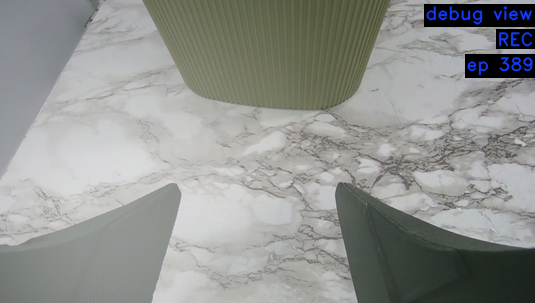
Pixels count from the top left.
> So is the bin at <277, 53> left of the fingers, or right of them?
right
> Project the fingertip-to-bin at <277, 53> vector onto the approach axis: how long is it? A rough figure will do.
approximately 0.11m
